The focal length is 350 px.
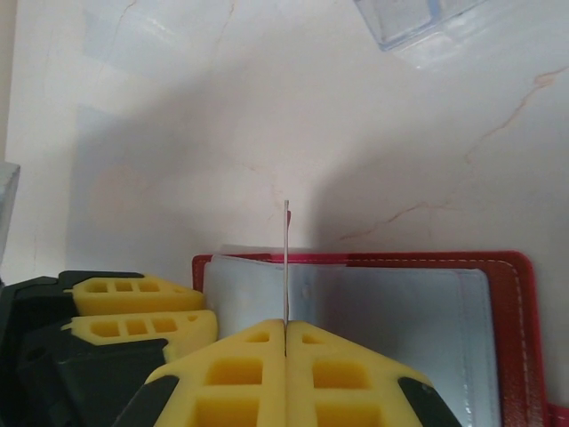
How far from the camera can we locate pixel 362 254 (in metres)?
0.135

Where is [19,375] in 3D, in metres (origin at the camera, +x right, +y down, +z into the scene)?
(-0.089, 0.055, 0.116)

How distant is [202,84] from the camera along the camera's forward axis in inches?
8.39

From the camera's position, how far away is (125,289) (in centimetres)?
17.5

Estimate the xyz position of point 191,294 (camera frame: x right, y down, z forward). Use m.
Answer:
(-0.048, 0.042, 0.182)

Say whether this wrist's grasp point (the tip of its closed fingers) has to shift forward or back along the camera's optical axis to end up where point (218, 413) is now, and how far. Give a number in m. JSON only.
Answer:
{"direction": "back", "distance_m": 0.034}

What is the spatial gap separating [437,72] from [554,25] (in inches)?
1.28

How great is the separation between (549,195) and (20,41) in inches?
28.47

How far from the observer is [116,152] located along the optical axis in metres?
0.285

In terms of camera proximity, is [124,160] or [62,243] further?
[62,243]

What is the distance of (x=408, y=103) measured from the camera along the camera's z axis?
0.418 ft

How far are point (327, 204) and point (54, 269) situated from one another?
1.140 feet

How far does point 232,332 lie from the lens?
0.174 meters

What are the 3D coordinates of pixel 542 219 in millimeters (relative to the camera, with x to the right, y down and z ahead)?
(74, 2, 99)

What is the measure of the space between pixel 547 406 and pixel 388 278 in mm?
55

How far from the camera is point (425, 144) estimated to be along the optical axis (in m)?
0.122

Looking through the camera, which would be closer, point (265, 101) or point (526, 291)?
point (526, 291)

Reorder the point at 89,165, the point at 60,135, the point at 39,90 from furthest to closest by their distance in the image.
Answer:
the point at 39,90, the point at 60,135, the point at 89,165

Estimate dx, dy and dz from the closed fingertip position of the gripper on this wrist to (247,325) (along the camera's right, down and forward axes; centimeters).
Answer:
(-1.8, 2.0, 7.3)

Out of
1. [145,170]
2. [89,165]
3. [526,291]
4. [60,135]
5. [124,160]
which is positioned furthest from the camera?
[60,135]

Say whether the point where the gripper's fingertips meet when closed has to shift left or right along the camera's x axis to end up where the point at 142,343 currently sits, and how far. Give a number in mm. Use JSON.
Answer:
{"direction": "left", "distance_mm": 55}

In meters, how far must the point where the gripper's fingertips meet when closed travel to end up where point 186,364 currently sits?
0.033

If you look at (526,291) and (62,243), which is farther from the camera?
(62,243)

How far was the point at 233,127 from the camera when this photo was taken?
0.191 m

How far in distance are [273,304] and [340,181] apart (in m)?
0.063

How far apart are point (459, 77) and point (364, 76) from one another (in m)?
0.037

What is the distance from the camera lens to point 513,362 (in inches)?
3.92
